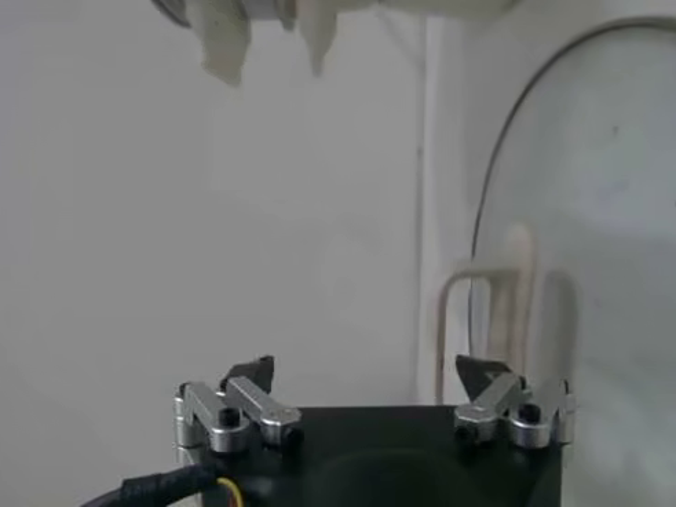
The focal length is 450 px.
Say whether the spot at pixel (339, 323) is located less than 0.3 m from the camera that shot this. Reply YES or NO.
NO
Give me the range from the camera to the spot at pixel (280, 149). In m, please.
0.59 m
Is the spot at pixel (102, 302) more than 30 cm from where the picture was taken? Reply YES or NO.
YES
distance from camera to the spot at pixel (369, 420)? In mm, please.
168 mm
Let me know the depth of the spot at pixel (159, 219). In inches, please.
24 in
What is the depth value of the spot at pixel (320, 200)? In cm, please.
60 cm
